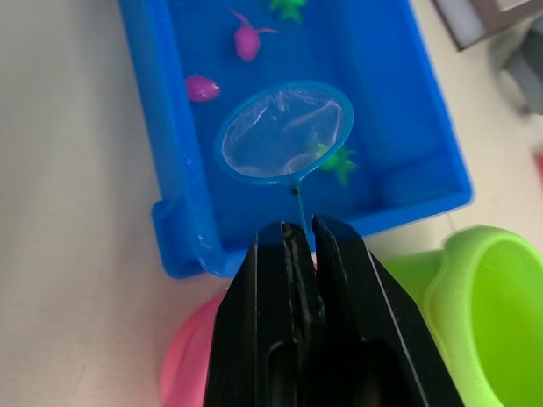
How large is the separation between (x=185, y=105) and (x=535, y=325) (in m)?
0.244

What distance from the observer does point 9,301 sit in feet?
0.535

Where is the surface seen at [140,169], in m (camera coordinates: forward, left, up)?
(0.206, 0.079, 0.020)

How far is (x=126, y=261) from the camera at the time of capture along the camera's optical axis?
7.55 inches

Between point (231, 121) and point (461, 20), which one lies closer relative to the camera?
point (231, 121)

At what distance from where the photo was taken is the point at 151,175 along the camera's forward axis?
0.208m

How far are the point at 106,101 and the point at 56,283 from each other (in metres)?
0.108

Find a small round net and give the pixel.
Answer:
(285, 131)

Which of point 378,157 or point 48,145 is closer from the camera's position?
point 48,145

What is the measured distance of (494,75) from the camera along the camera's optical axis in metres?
0.461

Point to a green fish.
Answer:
(340, 162)

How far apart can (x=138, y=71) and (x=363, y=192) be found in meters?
0.186

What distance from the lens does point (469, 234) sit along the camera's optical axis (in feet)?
0.665

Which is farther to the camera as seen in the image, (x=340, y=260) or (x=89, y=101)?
(x=89, y=101)

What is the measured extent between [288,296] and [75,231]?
0.163 meters

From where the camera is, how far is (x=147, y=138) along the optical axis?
212 millimetres

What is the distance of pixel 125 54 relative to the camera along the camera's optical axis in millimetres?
216

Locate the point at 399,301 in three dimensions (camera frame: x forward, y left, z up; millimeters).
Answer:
(62, -23, -18)

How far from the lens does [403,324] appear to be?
5.9cm
